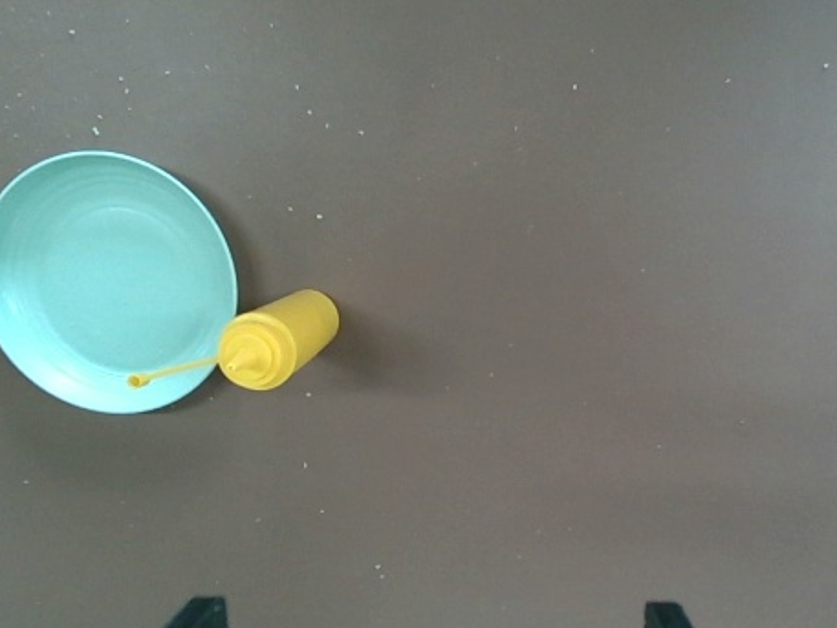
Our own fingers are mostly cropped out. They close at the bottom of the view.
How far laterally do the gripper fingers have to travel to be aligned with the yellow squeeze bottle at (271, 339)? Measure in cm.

11.9 centimetres left

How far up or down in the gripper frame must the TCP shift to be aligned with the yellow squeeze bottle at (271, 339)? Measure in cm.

4.1 centimetres up

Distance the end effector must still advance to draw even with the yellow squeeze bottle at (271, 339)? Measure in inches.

10.7 inches

